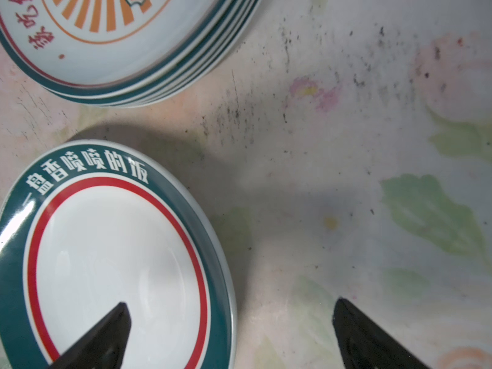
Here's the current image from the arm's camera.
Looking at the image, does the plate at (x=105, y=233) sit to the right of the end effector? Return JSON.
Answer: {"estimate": false}
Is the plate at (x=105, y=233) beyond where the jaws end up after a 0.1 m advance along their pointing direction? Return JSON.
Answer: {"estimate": false}
